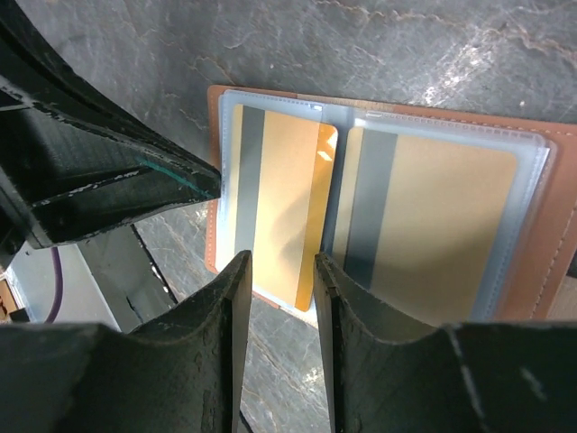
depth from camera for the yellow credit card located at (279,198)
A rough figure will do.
Roughly 6 inches.

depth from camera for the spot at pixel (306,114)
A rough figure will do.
Roughly 6 inches.

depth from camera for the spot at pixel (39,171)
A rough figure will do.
Roughly 6 inches.

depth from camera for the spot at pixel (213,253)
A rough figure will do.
Roughly 8 inches.

